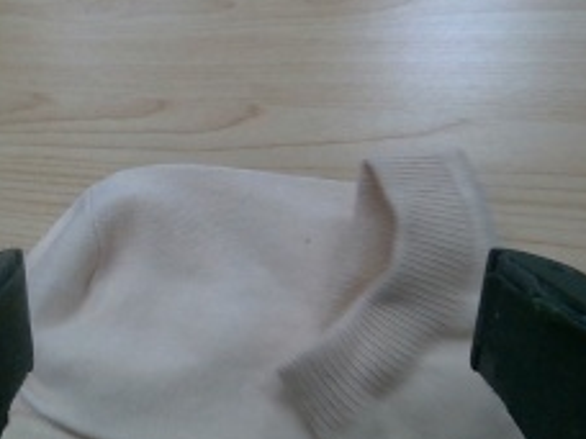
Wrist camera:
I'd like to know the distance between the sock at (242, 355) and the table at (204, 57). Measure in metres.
Roughly 0.119 metres.

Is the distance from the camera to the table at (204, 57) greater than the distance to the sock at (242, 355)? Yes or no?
Yes.

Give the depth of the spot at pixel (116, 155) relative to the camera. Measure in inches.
Roughly 7.2 inches.

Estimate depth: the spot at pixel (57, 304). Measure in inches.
Roughly 5.9 inches.

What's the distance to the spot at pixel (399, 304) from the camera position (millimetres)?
Roughly 137 millimetres.

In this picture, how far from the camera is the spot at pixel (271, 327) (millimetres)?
Roughly 146 millimetres.

